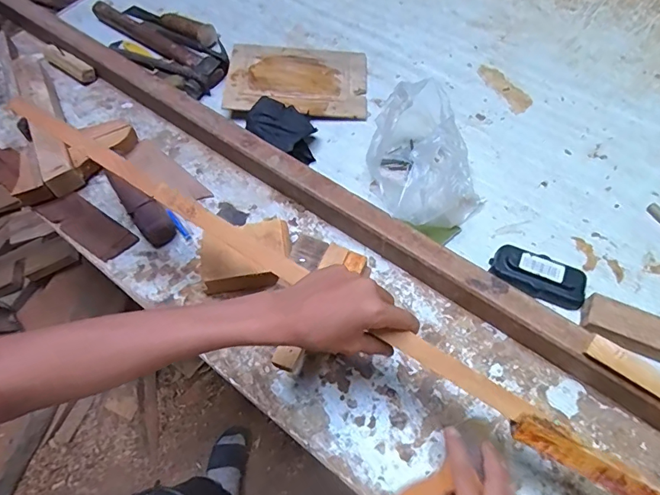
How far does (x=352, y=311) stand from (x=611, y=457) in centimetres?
24.3

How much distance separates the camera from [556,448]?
1.178ft

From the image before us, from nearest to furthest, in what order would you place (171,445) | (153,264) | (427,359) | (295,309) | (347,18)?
(295,309)
(427,359)
(153,264)
(347,18)
(171,445)

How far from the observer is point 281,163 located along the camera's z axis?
1.904ft

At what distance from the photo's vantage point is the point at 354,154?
64.7 cm

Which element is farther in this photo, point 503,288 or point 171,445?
point 171,445

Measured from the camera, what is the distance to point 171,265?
22.24 inches

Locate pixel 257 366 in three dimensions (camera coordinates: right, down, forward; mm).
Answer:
(-83, 135, 495)

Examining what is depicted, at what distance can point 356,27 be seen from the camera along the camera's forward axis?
0.797m

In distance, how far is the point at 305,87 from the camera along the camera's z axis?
0.684 meters

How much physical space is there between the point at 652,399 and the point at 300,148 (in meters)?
0.503

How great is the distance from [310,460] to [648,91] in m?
1.076

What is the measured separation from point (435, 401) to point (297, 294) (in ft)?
0.726

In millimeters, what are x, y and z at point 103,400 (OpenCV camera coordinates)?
(-617, 416, 1188)

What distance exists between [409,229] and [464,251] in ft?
0.314

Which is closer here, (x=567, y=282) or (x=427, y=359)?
(x=427, y=359)

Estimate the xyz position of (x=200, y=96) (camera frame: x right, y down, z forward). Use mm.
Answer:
(-211, -248, 716)

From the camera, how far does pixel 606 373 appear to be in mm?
436

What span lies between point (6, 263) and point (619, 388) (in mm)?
1428

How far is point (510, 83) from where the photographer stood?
718 mm

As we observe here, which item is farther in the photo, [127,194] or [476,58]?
[476,58]

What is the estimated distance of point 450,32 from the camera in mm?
772

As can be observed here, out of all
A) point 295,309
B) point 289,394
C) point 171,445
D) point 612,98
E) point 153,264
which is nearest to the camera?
point 295,309
